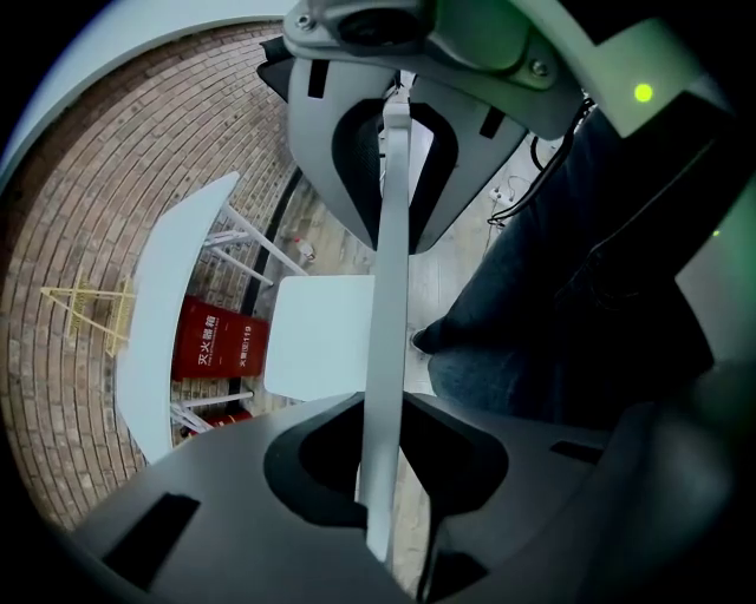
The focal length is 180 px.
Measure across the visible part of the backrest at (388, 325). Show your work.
True size: about 1.7 cm
Edges: (371, 325), (406, 327)
Size in the image = sqrt((406 - 371)^2 + (327 - 325)^2) = 35 px
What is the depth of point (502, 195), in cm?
101.4
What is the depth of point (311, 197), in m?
1.273
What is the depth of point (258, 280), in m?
1.063
